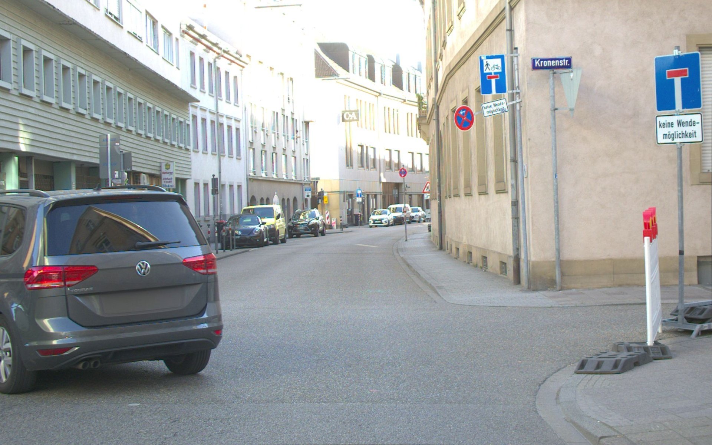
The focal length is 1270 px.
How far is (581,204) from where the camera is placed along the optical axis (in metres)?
20.3

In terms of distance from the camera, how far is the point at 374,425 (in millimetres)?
8561

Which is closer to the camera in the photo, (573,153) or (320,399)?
(320,399)

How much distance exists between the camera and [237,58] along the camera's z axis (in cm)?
6658

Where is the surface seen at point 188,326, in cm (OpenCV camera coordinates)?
(-128, 83, 985)

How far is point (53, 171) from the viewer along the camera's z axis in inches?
1290

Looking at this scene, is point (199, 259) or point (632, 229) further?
point (632, 229)

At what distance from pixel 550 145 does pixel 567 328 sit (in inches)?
256

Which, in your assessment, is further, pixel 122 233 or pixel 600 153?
pixel 600 153

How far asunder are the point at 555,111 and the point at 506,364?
31.0ft

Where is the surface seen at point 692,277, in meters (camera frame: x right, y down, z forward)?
(5.42, 0.94, 20.33)

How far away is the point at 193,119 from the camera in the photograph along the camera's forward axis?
5341 cm

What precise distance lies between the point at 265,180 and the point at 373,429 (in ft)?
216

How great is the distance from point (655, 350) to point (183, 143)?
1610 inches

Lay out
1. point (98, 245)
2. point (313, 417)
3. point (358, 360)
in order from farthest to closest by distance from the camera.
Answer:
1. point (358, 360)
2. point (98, 245)
3. point (313, 417)

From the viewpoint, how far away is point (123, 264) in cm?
959

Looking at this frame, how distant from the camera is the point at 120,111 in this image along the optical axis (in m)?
38.5

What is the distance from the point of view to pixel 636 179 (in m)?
20.3

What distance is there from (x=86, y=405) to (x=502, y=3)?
54.9ft

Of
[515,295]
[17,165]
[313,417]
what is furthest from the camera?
[17,165]

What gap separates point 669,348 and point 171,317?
4.71 metres

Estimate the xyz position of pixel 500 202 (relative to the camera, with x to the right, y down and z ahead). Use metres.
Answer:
(2.99, -0.31, 25.91)

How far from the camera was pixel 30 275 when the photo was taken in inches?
388
